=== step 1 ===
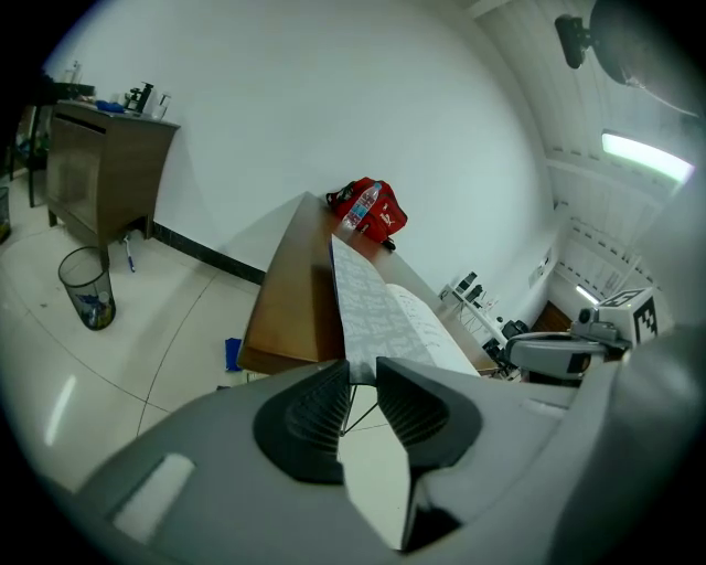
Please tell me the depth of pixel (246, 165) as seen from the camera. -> 67.5 cm
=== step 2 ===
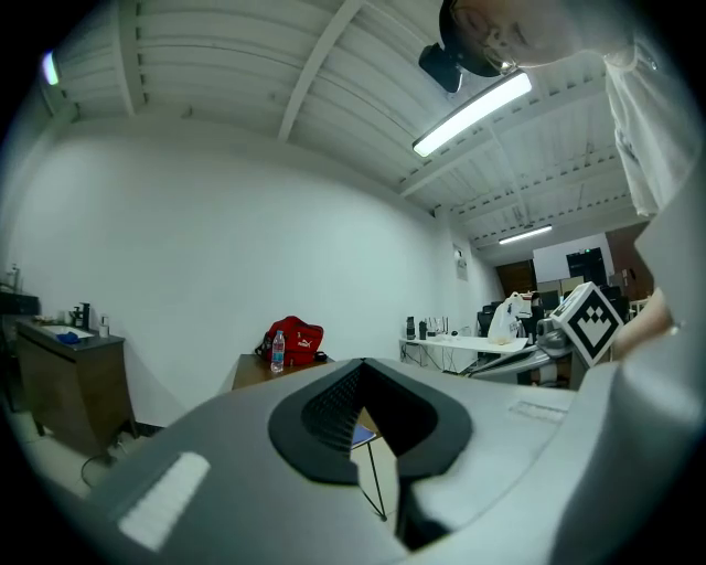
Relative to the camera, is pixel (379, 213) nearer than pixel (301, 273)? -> No
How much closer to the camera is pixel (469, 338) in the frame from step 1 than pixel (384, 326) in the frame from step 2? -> 123.3 cm
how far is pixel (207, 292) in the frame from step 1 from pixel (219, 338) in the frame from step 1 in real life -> 31.4 cm
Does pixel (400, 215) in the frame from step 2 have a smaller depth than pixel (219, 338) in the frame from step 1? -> No
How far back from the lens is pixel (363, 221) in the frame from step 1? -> 74.1 cm
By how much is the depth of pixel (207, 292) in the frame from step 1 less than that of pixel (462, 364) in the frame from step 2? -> 142.9 cm
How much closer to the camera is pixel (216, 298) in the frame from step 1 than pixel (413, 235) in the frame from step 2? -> 141.5 cm
